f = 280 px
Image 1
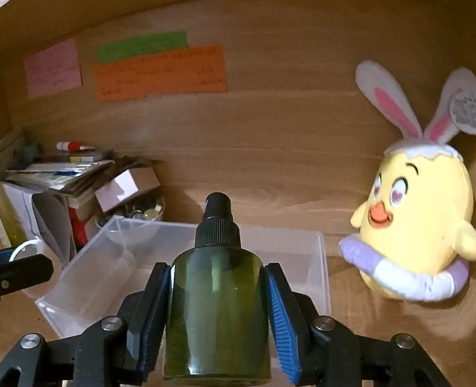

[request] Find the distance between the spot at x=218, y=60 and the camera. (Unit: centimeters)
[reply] Around 33.4 cm
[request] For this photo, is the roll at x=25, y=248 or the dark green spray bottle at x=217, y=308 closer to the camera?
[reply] The dark green spray bottle
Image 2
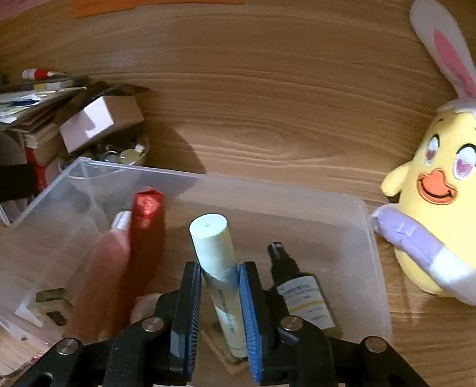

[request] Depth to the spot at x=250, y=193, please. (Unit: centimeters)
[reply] Around 22.1 cm
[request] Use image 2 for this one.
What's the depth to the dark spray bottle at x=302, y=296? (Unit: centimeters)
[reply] Around 17.2 cm
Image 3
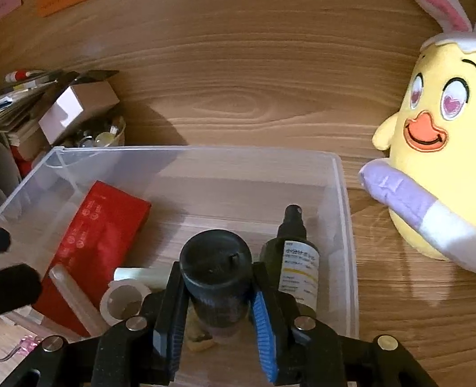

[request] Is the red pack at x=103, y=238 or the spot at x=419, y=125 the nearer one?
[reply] The spot at x=419, y=125
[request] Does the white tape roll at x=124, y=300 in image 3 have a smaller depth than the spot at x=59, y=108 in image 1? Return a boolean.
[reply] True
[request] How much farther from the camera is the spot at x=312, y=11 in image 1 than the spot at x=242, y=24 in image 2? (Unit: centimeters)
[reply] 3.9 cm
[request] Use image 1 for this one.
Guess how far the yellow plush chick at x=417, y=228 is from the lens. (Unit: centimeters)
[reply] Around 22.4 cm
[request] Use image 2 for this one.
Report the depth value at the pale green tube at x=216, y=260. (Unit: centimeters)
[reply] Around 10.8 cm
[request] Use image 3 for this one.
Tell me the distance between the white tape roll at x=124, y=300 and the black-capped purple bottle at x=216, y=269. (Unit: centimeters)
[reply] Around 11.1 cm
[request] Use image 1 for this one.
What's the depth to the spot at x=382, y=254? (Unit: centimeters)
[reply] Around 24.7 cm
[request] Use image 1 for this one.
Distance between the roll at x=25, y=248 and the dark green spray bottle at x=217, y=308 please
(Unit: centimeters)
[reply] Around 16.3 cm
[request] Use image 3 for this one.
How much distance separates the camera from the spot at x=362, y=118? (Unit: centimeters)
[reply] Around 27.1 cm
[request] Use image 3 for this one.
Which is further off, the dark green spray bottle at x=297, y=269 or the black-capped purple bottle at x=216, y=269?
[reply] The dark green spray bottle
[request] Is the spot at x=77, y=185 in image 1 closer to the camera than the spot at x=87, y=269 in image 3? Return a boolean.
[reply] False
